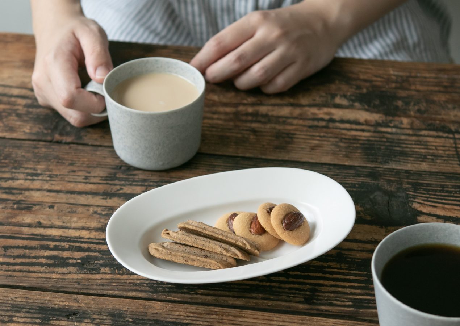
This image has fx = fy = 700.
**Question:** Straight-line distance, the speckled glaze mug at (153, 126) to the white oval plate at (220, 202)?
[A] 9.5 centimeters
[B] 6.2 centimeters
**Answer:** [A]

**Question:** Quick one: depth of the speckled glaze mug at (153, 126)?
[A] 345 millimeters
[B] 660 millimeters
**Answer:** [B]

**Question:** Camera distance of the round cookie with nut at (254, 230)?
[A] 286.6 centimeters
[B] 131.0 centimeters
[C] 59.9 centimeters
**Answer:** [C]

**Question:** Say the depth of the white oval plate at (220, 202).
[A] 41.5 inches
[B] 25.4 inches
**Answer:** [B]

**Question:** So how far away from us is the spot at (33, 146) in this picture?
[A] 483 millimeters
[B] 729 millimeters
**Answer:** [B]

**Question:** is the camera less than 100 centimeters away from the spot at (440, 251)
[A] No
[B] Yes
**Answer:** [B]

